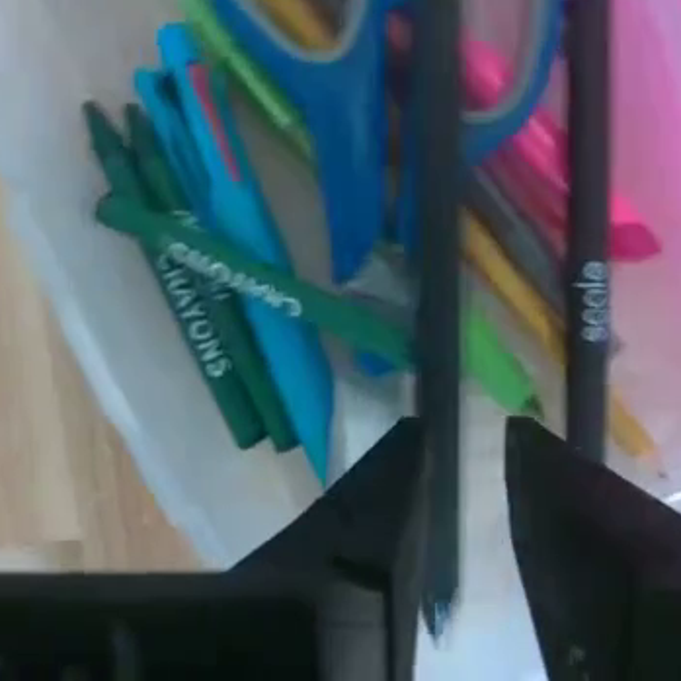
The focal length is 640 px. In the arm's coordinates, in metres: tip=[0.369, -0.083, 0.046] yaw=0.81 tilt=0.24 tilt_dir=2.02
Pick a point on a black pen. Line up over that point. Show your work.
Black pen: pixel (441, 371)
Going straight down, the gripper lands at: (446, 405)
Offset right in the image ≈ -0.001 m
Offset up in the image ≈ 0.006 m
Image right, in the arm's axes = (cos(yaw), sin(yaw)) = (cos(0.81), sin(0.81)) = (0.689, 0.724)
Image up, in the arm's axes = (-sin(yaw), cos(yaw)) = (-0.724, 0.689)
Move = offset right × image right + offset up × image up = -0.001 × (0.689, 0.724) + 0.006 × (-0.724, 0.689) = (-0.005, 0.003) m
Goal = tip + move = (0.369, -0.083) + (-0.005, 0.003) = (0.364, -0.080) m
Length of the move = √((-0.005)² + 0.003²) = 0.006 m
Lined up already (within 0.02 m)? 0.006 < 0.02, so yes
